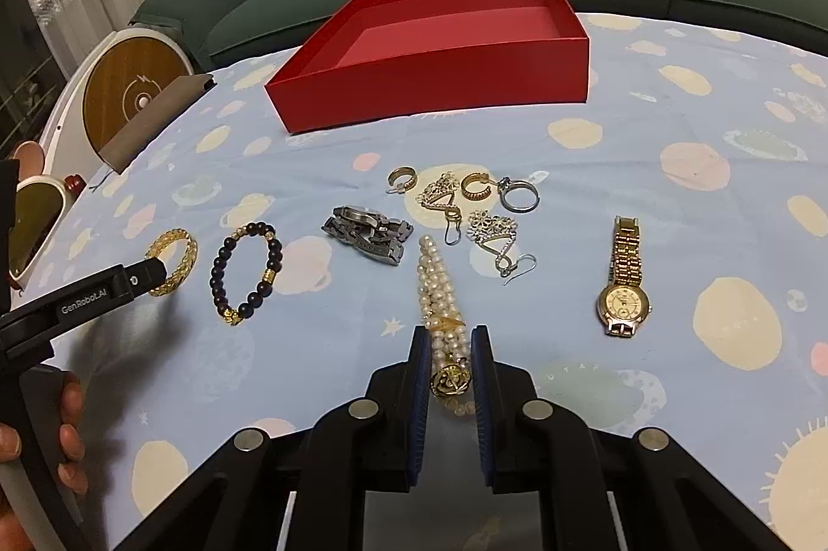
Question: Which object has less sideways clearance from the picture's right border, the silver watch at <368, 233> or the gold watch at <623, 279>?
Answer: the gold watch

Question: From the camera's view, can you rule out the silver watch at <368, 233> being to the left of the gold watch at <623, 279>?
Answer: no

